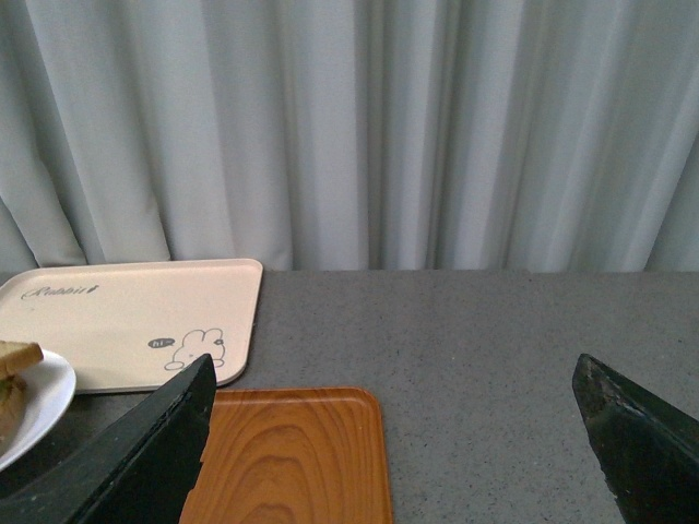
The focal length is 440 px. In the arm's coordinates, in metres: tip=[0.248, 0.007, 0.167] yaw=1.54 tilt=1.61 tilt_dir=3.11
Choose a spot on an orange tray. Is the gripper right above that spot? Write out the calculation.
Orange tray: at (292, 455)
Spot straight below the gripper: below the picture
Error right in the picture ≈ -0.070 m
Error up in the picture ≈ 0.192 m
Picture right, in the arm's axes = (cos(yaw), sin(yaw)) = (cos(1.54), sin(1.54)) = (0.031, 1.000)
Picture up, in the arm's axes = (-sin(yaw), cos(yaw)) = (-1.000, 0.031)
Move = error right × picture right + error up × picture up = -0.070 × (0.031, 1.000) + 0.192 × (-1.000, 0.031) = (-0.194, -0.064) m
New position = tip + move = (0.248, 0.007) + (-0.194, -0.064) = (0.054, -0.057) m
Distance to move = √((-0.194)² + (-0.064)²) = 0.204 m
Lined up (within 0.02 m)? 0.204 ≥ 0.02, so no
